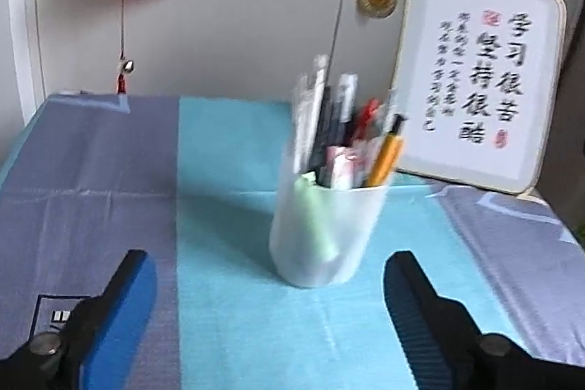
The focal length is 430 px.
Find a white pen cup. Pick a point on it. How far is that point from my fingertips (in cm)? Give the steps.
Where the fingertips would meet: at (275, 261), depth: about 13.1 cm
White pen cup: at (322, 227), depth: about 27.0 cm
Forward = object depth - fingertip depth = 27.0 - 13.1 = 13.9 cm
Right of the fingertips: about 2.9 cm
Down from the fingertips: about 1.5 cm
Straight-line distance = sqrt(forward^2 + right^2 + down^2) = sqrt(13.9^2 + 2.9^2 + 1.5^2) = 14.3 cm
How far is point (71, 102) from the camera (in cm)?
47.8
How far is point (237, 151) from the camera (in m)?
0.44
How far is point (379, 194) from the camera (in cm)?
26.5
